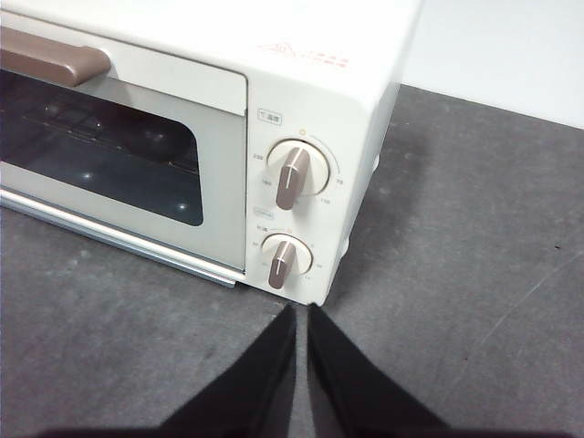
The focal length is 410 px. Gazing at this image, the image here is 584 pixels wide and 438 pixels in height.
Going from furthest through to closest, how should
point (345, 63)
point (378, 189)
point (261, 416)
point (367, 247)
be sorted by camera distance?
1. point (378, 189)
2. point (367, 247)
3. point (345, 63)
4. point (261, 416)

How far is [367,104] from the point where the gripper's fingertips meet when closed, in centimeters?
11.2

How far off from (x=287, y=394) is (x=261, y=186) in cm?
16.2

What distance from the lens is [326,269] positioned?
11.01 inches

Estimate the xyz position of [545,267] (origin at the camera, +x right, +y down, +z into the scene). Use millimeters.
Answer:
(242, 49, 408)

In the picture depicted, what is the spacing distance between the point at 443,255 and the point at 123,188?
0.295 metres

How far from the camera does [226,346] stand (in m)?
0.314

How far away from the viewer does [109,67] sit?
0.226m

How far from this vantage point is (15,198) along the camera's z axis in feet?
1.193

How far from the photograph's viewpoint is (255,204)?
26.0 cm

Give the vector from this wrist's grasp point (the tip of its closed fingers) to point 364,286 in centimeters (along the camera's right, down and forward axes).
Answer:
(5.8, 3.2, 24.6)

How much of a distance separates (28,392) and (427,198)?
1.324 feet

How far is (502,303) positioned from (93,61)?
0.364 meters

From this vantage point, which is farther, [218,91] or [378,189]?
[378,189]

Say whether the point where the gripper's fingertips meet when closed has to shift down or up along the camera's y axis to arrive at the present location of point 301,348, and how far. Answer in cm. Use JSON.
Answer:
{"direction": "down", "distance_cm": 7.2}

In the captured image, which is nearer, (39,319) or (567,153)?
(39,319)

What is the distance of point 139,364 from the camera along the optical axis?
11.68 inches

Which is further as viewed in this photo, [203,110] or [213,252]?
[213,252]

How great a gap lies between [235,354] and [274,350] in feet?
0.772

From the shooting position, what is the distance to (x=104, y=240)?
0.358 meters

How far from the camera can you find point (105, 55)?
22.1 cm

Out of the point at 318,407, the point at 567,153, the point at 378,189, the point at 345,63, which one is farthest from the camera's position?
the point at 567,153

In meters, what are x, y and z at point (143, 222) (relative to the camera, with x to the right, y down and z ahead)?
(-0.123, 0.003, 0.326)

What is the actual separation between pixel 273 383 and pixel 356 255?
1.054 feet

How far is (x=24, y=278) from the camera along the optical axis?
0.336 metres

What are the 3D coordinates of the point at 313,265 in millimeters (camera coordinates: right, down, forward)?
(10, 32, 281)

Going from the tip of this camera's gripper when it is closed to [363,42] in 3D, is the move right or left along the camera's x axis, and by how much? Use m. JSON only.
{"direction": "right", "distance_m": 0.036}
